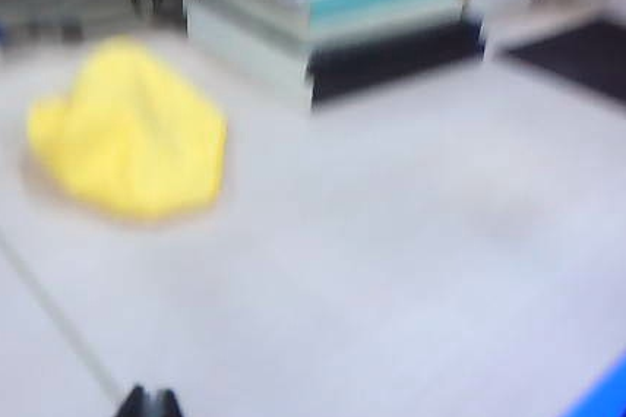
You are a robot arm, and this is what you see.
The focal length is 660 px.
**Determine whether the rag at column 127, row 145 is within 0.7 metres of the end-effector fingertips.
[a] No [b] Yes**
[b]

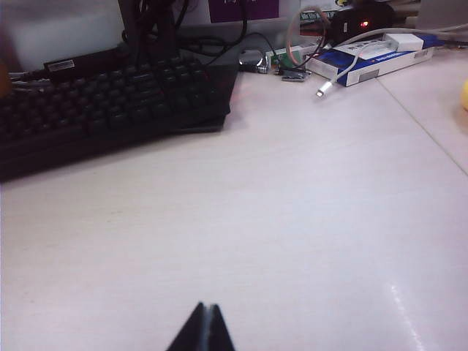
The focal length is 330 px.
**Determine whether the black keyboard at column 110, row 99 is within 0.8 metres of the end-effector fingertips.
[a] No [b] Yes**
[b]

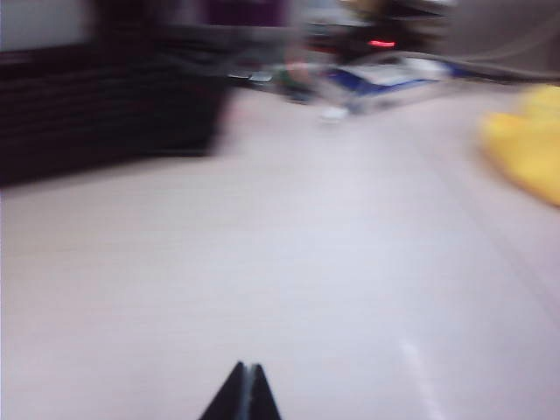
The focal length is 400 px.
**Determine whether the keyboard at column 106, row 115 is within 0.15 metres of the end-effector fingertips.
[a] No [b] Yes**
[a]

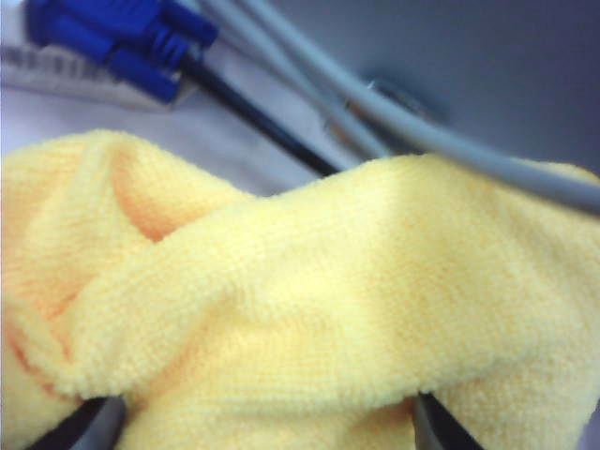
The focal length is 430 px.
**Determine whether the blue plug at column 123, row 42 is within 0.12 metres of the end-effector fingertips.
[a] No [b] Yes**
[b]

